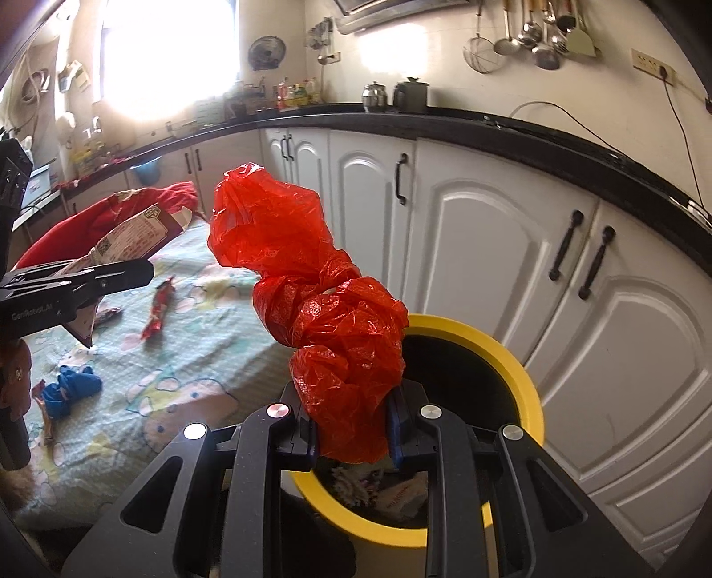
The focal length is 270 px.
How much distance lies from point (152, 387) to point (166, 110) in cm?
205.2

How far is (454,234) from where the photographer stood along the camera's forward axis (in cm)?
53.0

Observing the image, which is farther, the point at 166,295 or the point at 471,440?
the point at 166,295

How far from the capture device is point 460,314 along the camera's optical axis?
597 millimetres

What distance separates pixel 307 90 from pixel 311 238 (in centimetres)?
193.6

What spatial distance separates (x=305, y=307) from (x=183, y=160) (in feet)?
5.15

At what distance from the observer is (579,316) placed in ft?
1.10

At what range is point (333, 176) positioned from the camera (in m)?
0.86

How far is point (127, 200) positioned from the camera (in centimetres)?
44.3

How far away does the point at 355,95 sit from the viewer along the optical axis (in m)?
1.33

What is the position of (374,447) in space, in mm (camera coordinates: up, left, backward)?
(-58, -8, -90)

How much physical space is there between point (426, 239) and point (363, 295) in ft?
1.80

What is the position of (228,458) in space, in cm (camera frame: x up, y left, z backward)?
(-4.9, 3.7, -6.4)

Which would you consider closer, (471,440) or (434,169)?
(471,440)

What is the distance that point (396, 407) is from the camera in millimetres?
82

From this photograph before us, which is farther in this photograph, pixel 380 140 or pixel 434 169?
pixel 380 140

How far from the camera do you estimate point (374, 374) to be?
85mm

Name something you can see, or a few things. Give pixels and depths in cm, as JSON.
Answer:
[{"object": "crumpled red plastic bag", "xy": [329, 311], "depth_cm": 9.3}, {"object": "yellow bin", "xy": [529, 391], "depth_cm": 23.7}]
